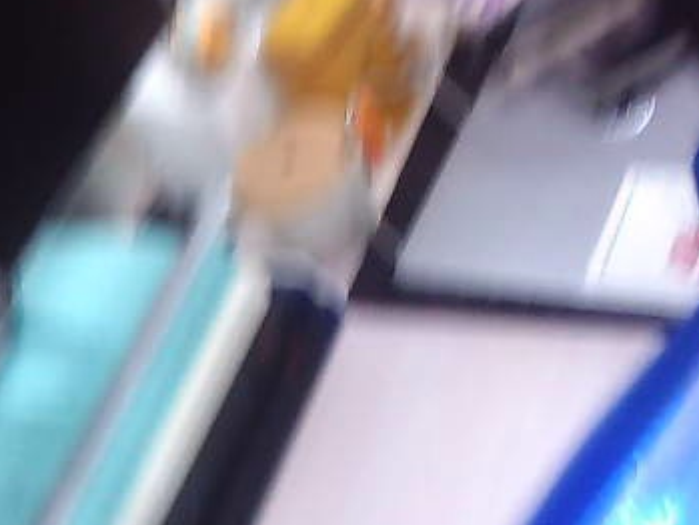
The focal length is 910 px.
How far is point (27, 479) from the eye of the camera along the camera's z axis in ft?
1.736

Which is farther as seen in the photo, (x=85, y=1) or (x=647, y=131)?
(x=647, y=131)

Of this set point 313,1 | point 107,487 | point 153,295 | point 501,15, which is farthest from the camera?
point 501,15

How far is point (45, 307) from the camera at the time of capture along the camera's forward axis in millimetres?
634

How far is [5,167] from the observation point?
521 millimetres

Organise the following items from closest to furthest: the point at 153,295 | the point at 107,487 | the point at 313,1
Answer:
the point at 107,487
the point at 153,295
the point at 313,1

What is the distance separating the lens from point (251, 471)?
576mm

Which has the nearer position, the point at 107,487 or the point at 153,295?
the point at 107,487

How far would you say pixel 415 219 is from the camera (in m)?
0.686

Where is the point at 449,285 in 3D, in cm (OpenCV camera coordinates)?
(6.8, 1.6, 63.1)

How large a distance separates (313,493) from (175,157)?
13.12 inches

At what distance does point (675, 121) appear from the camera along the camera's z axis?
2.145 feet

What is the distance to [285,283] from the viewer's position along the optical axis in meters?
0.638

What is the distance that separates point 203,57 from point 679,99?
33.9 centimetres

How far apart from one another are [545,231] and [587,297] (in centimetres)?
6.5

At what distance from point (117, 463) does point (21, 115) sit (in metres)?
0.215

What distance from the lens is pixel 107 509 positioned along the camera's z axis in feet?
1.689

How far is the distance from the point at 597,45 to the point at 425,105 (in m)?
0.525

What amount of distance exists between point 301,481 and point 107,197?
0.386m

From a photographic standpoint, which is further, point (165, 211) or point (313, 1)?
point (165, 211)

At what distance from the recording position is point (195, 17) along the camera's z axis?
69.2 centimetres

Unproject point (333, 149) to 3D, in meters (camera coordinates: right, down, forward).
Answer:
(-0.012, -0.081, 0.663)

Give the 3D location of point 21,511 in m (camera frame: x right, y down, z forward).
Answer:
(-0.193, 0.147, 0.513)
